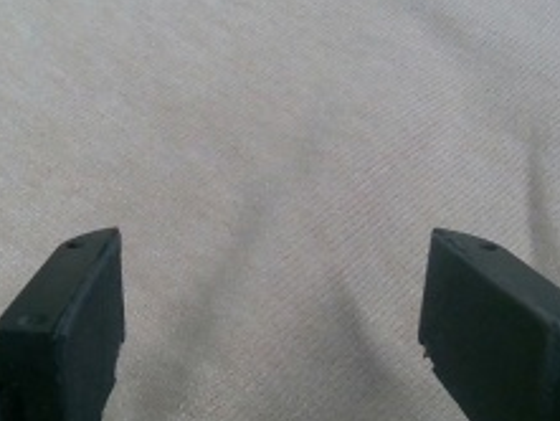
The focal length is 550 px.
farther target (the spot at column 219, row 148, the spot at column 558, row 351)	the spot at column 219, row 148
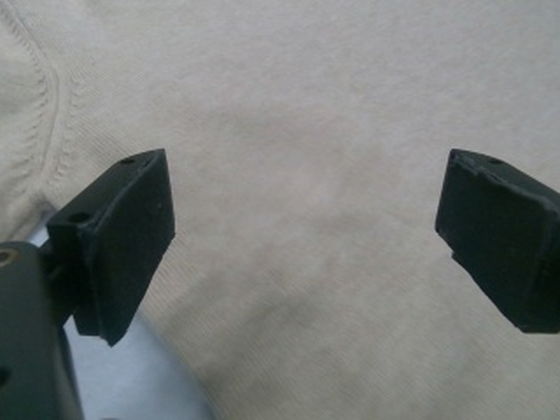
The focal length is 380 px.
farther target (the spot at column 4, row 384, the spot at column 242, row 270)	the spot at column 242, row 270
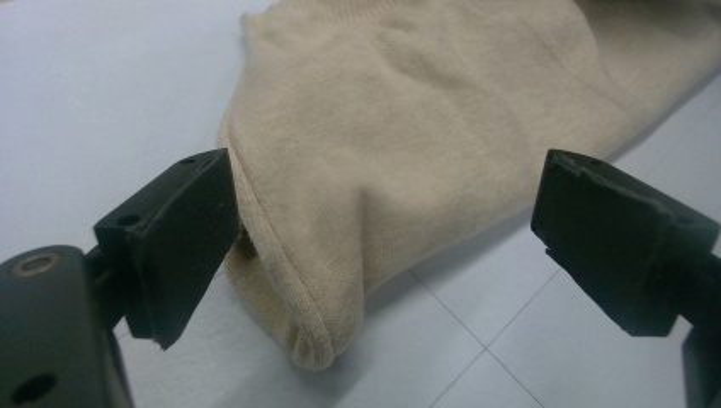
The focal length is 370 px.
farther target (the spot at column 682, row 284, the spot at column 0, row 131)	the spot at column 0, row 131
